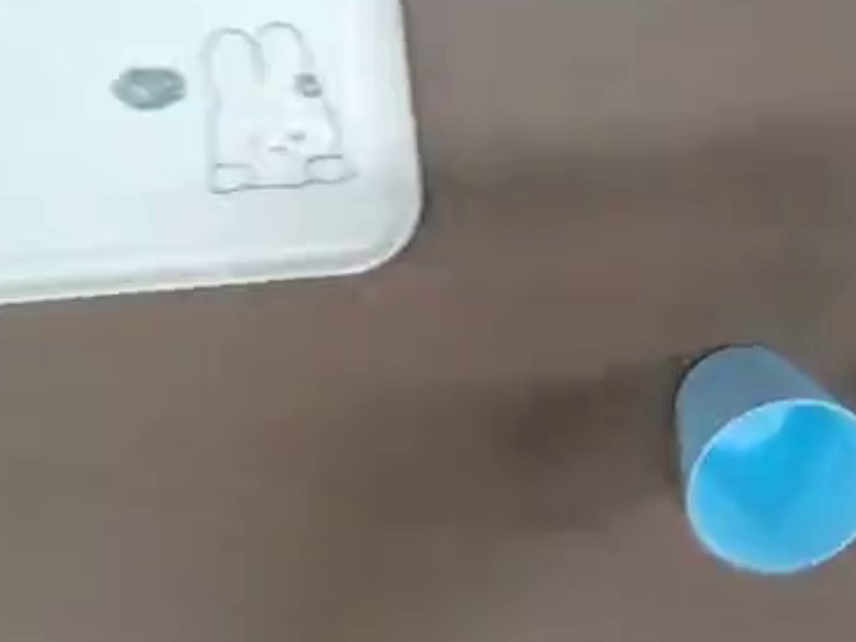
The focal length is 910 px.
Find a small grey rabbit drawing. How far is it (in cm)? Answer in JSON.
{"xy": [276, 115], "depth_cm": 36.3}
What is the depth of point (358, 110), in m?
0.362
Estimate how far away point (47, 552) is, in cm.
45.4
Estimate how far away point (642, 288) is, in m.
0.398
